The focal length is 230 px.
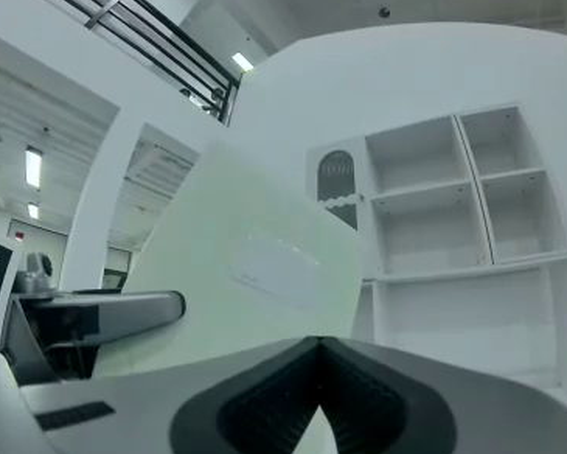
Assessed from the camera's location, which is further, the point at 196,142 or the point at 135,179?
the point at 135,179

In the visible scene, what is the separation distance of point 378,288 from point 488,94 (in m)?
1.190

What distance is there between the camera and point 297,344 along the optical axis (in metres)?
0.102

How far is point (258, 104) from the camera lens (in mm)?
2040

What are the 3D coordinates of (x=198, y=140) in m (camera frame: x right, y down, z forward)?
(-0.749, -0.731, 1.924)

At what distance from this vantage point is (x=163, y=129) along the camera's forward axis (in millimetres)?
1683

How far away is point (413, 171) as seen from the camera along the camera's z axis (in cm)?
101.2

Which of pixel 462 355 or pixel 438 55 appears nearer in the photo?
pixel 462 355

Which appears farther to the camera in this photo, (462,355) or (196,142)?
(196,142)

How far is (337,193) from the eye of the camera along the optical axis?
3.159ft

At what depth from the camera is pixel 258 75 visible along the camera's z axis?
7.529 feet

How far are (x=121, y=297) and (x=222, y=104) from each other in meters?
2.716

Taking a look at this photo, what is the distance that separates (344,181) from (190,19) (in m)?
4.220

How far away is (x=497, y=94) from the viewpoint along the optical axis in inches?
32.13

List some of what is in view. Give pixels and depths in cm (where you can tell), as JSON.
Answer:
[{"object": "case", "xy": [281, 268]}, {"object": "shelf", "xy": [462, 196], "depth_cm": 76.6}]

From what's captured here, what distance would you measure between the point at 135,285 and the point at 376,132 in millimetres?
1020

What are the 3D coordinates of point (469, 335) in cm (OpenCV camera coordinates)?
(72.4, 44.7, 71.4)

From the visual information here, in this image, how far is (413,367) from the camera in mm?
69
